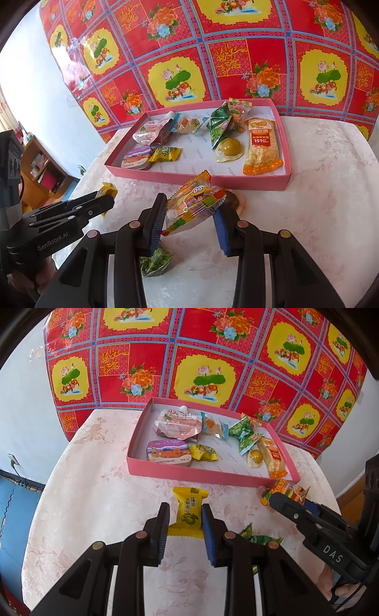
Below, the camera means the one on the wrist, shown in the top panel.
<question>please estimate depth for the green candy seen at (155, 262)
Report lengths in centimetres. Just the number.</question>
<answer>10.1</answer>
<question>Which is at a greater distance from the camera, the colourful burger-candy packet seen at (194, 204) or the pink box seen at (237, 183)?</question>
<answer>pink box</answer>
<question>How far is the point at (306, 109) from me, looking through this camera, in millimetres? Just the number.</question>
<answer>202</answer>
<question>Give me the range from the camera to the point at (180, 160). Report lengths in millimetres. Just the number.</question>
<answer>221</answer>
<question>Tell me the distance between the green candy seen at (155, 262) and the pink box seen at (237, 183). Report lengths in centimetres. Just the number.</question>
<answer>11.4</answer>
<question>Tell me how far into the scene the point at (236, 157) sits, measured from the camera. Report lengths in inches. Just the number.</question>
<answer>7.5</answer>
